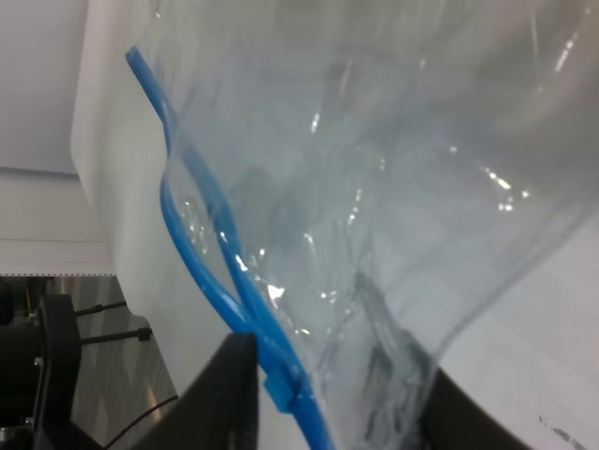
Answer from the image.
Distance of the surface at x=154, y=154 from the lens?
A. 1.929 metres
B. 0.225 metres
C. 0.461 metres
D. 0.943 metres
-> C.
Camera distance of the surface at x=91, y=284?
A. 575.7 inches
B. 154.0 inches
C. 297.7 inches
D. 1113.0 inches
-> B.
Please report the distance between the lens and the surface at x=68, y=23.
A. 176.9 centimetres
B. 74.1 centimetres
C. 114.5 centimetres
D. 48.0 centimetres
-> B.
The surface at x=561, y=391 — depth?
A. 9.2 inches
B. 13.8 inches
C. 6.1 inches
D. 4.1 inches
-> C.
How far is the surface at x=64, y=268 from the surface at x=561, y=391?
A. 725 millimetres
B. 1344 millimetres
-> B.
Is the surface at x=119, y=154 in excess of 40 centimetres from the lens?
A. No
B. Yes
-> B.
